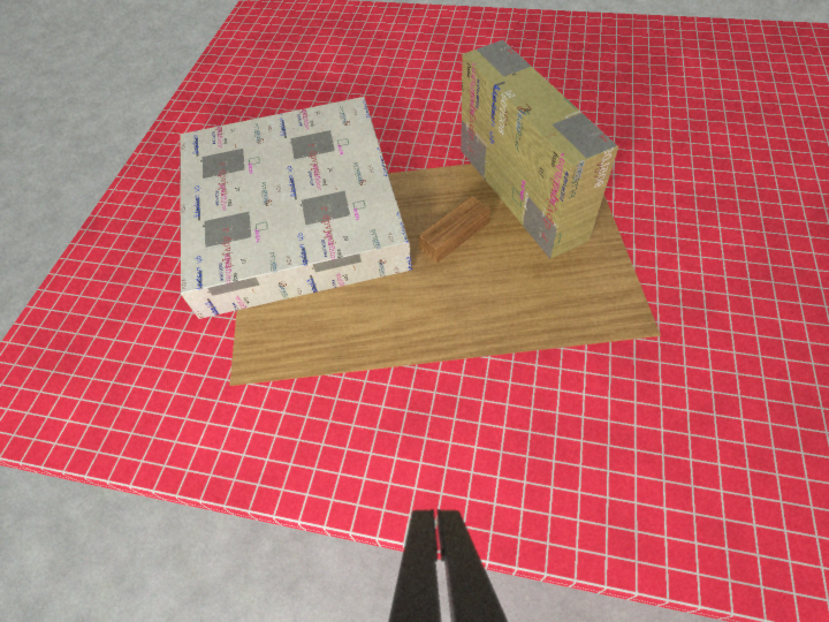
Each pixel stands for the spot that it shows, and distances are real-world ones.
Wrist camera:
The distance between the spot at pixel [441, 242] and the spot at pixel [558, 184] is 128 mm.
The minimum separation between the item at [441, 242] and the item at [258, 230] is 14 mm.
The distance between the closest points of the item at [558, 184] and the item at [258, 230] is 98 mm.
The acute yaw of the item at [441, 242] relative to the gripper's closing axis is 42°.
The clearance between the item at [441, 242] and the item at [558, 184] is 28 mm.
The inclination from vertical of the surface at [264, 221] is 90°.
